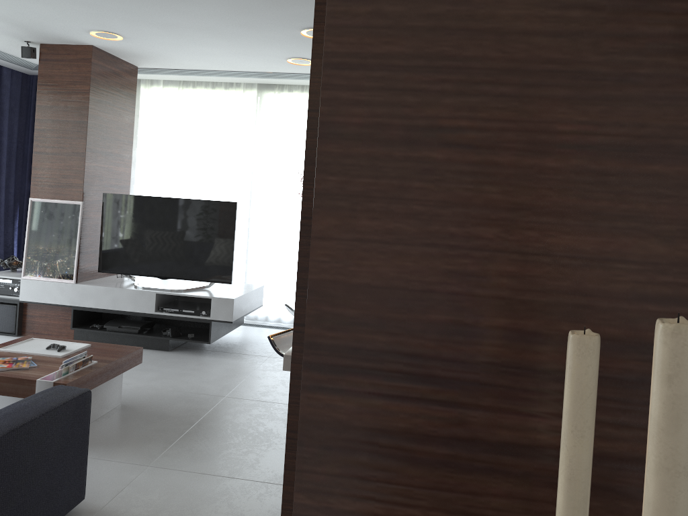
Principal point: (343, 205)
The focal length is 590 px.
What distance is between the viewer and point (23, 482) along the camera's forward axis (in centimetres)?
209

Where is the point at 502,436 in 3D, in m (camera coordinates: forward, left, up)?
(0.47, -0.13, -0.18)

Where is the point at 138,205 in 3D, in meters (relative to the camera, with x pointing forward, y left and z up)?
(5.18, 1.79, -0.01)

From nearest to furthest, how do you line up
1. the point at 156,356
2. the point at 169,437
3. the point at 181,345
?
the point at 169,437 → the point at 156,356 → the point at 181,345

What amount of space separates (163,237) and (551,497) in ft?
16.4

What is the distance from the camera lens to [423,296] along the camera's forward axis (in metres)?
0.48

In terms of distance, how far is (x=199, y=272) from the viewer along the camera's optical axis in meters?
5.10

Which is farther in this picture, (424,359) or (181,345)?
(181,345)

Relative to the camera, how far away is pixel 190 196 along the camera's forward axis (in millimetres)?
6504

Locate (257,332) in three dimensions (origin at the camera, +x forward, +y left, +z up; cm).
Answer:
(591, 86, -127)

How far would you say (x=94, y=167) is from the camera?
17.2 feet

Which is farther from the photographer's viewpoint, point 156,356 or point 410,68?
point 156,356

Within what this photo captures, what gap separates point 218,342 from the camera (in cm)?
541

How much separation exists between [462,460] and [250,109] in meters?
6.19

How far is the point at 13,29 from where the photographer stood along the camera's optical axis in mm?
4760

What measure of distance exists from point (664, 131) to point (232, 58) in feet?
16.8

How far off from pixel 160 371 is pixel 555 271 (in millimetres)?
4394

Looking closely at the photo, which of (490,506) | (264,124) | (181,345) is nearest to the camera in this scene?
(490,506)

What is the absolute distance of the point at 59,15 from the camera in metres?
4.27

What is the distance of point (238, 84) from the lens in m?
6.44

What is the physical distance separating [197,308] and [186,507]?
2532 mm

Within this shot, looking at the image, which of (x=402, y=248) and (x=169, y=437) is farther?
(x=169, y=437)

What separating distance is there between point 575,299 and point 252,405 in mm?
3662
